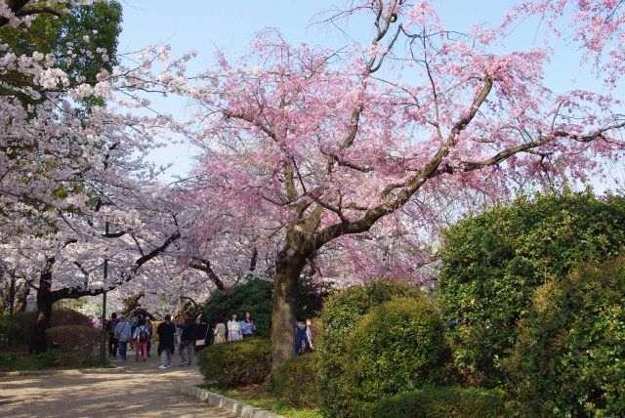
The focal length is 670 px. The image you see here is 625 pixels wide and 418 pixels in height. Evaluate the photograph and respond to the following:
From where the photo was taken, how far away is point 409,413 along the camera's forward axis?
743cm

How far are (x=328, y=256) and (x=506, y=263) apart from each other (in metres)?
14.6

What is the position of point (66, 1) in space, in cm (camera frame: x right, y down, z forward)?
(-379, -320, 1028)

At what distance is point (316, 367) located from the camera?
1009 centimetres

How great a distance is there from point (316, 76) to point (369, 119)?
4.20 ft

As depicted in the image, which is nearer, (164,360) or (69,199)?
(69,199)

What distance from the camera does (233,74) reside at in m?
12.1

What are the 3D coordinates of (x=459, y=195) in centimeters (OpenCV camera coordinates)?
(287, -26, 1302)

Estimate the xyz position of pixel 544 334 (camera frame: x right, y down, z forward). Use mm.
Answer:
(1874, 1014, 5379)

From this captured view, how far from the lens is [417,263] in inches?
754

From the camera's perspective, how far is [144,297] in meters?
41.7

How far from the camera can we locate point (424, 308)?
28.4 ft

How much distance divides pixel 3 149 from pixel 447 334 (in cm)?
942

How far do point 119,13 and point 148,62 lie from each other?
1085 cm

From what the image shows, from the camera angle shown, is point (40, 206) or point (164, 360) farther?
point (164, 360)

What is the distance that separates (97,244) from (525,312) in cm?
1701

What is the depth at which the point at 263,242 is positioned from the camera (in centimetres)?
1961

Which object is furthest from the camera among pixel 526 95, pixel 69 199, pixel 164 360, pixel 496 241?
pixel 164 360

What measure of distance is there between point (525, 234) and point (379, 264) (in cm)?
1147

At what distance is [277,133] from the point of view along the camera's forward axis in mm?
12070

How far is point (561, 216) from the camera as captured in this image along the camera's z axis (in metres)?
7.08

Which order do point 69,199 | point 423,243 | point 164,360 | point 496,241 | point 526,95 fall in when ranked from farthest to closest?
point 164,360, point 423,243, point 69,199, point 526,95, point 496,241

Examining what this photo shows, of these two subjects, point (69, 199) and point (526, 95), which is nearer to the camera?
point (526, 95)
